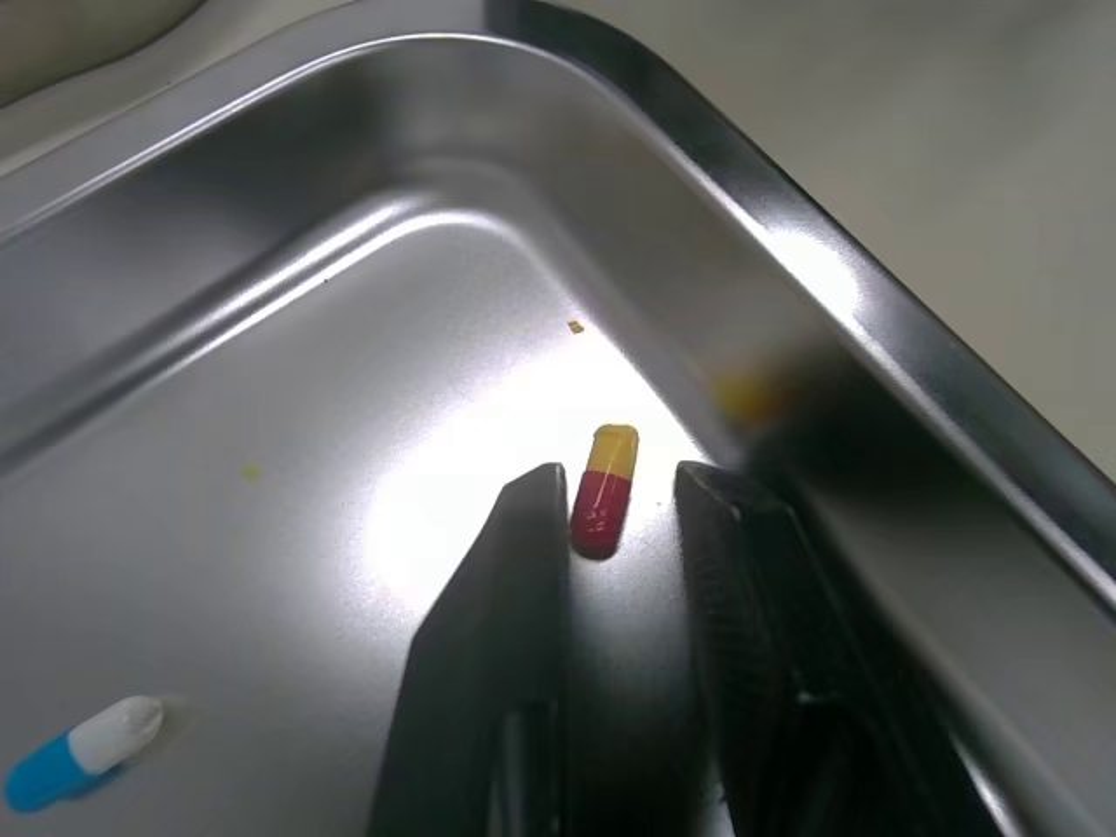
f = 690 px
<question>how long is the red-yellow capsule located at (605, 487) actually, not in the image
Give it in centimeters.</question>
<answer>2.0 centimetres</answer>
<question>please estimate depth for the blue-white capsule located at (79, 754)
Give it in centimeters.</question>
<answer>8.9 centimetres</answer>
